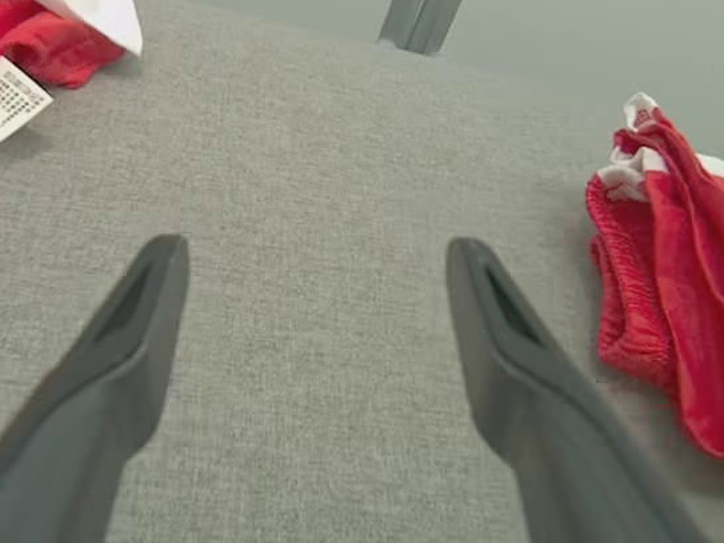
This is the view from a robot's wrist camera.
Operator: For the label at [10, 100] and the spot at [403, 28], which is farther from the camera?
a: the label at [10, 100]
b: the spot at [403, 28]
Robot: b
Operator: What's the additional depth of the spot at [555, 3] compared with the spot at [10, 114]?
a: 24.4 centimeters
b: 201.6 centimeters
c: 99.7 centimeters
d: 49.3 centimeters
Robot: d
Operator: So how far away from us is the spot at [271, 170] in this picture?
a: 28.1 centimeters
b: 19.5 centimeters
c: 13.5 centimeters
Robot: a
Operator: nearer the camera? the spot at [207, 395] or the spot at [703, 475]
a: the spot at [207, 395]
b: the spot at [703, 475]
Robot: a
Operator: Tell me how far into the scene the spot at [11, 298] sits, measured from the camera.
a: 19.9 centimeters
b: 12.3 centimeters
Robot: a
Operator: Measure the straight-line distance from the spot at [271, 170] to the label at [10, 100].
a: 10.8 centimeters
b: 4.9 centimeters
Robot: a
